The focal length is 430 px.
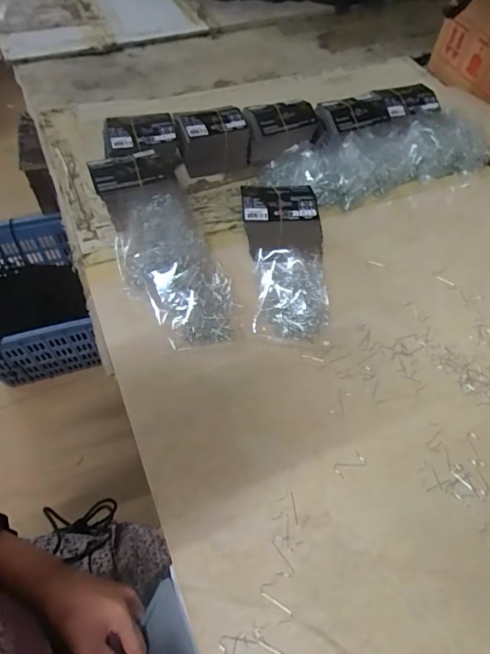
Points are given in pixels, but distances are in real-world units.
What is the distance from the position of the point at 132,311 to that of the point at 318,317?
23.3 centimetres

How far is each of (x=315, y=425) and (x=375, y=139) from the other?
463 mm

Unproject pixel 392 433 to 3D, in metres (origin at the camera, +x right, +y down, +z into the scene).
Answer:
(0.162, 0.117, 0.468)

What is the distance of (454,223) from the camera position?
2.117 feet

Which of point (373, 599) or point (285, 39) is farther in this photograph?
point (285, 39)

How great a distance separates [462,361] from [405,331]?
75mm

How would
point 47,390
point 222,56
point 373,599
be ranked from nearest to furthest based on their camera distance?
point 373,599 < point 222,56 < point 47,390

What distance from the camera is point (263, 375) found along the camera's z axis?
19.79 inches

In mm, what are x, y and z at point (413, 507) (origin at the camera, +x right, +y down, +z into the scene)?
(168, 181, 423)

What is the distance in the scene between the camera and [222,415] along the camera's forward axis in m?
0.47

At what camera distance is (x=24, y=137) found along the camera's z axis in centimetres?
113.6

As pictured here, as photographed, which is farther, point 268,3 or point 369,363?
point 268,3

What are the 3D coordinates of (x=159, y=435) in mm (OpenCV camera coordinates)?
(-91, 115, 451)

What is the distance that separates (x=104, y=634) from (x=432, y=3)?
4.344ft

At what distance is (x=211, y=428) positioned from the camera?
0.46 m

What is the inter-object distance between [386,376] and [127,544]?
15.92 inches

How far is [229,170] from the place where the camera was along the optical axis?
2.269 feet

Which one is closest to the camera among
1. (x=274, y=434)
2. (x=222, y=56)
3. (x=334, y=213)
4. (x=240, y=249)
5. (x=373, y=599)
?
(x=373, y=599)

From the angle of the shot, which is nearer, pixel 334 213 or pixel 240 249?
pixel 240 249

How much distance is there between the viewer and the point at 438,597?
1.262 ft

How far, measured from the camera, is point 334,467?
0.45 meters

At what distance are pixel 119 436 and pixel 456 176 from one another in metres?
0.97

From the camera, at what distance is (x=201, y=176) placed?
0.69 m
